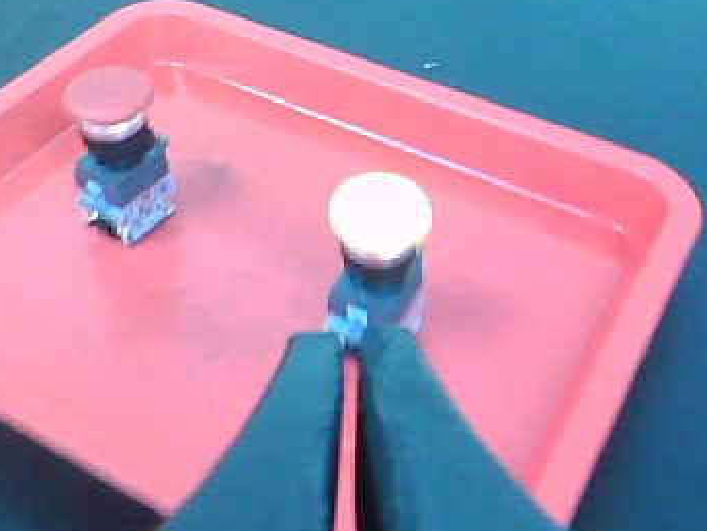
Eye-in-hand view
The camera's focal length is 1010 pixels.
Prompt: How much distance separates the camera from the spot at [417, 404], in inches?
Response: around 3.9 inches

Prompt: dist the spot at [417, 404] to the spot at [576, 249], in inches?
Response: around 15.3 inches

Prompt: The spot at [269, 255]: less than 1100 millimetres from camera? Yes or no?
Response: yes

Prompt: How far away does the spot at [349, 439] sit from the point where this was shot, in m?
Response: around 0.332 metres

